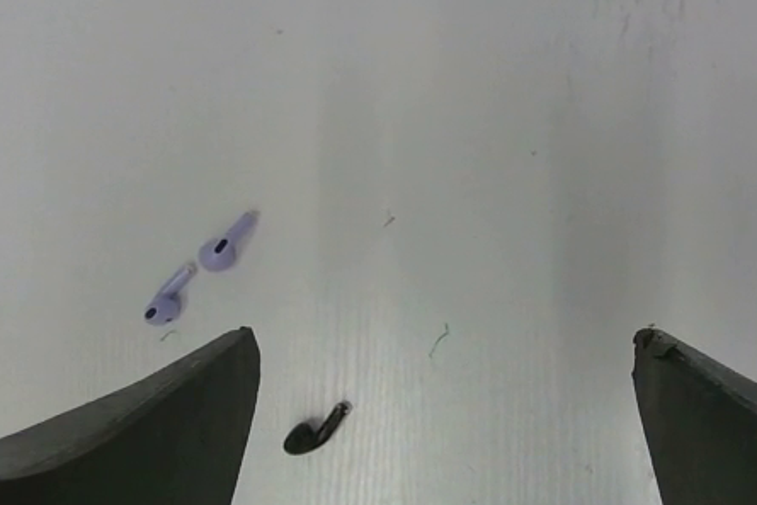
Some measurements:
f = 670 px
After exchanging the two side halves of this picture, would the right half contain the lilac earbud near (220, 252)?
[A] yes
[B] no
[A]
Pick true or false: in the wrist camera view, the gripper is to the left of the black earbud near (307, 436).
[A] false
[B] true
[A]
